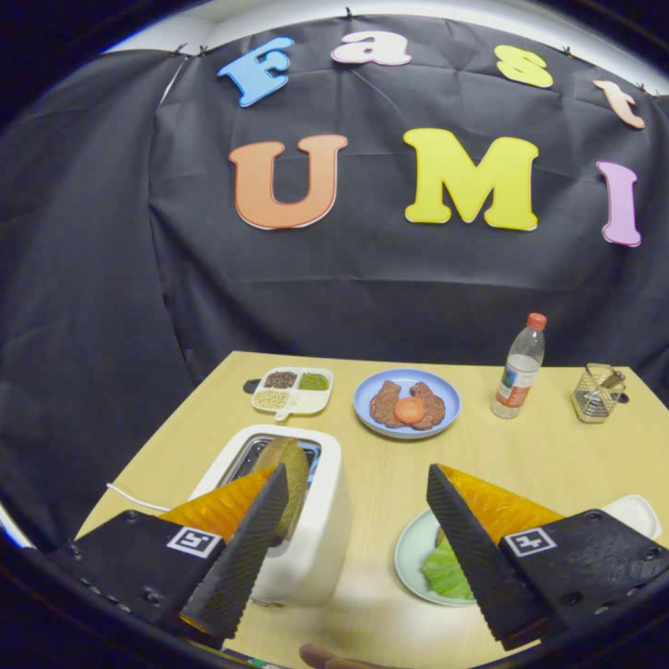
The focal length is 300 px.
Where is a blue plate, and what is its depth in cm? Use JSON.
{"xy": [402, 377], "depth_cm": 65.5}
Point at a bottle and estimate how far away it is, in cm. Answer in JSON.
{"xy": [526, 354], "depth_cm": 46.4}
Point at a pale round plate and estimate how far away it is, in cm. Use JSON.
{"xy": [414, 546], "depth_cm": 28.6}
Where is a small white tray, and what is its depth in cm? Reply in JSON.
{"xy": [307, 400], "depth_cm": 58.4}
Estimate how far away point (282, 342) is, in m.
0.854
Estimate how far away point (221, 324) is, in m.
0.831
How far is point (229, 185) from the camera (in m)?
0.646
